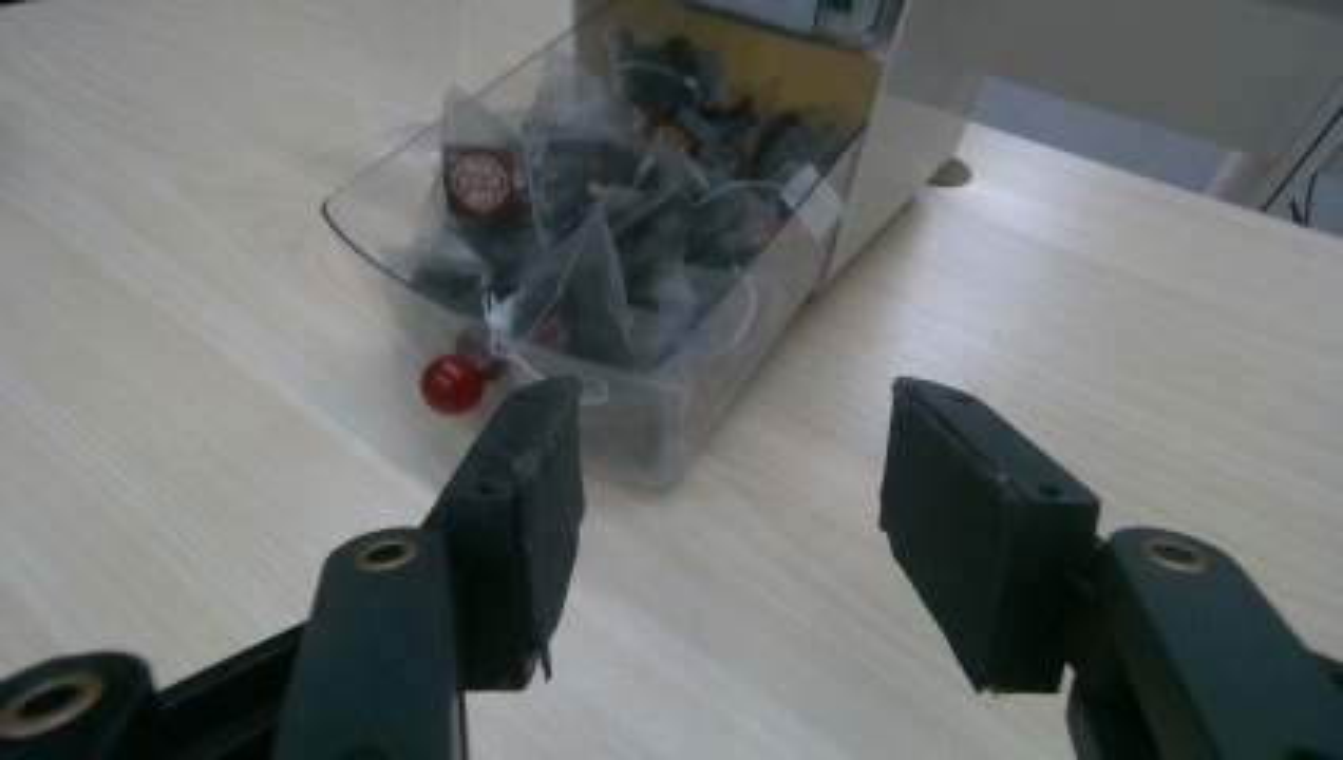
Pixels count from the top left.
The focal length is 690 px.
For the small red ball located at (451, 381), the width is 16 mm.
